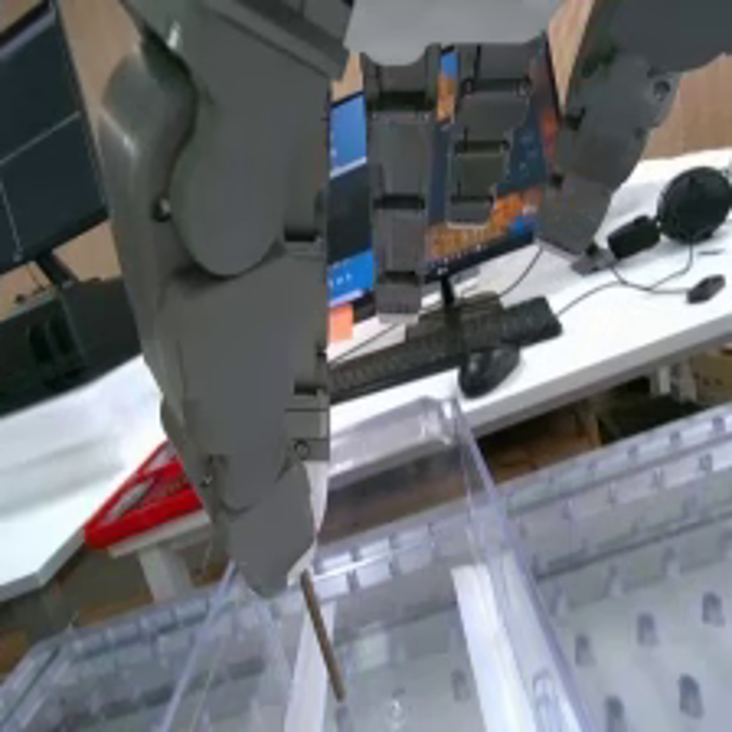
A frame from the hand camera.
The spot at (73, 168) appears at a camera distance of 36 in.
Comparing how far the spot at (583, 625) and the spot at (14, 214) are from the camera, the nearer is the spot at (583, 625).
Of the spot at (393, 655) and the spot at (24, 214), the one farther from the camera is the spot at (24, 214).
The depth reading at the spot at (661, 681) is 6 in.
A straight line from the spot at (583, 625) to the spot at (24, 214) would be 47 in long.
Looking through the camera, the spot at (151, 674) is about 10 in away.
